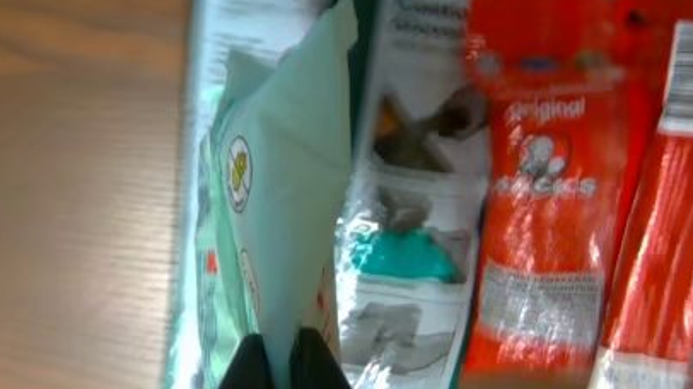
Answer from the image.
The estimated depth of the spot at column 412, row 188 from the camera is 0.219 m.
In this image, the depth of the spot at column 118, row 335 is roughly 0.269 m.
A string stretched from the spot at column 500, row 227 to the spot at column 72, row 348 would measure 0.218 m.
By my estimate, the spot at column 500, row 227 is 0.211 m from the camera.
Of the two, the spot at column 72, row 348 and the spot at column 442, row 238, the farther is the spot at column 72, row 348.
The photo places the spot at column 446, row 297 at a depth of 0.232 m.
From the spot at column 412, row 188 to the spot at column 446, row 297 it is 0.048 m.
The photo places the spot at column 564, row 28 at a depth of 0.196 m.
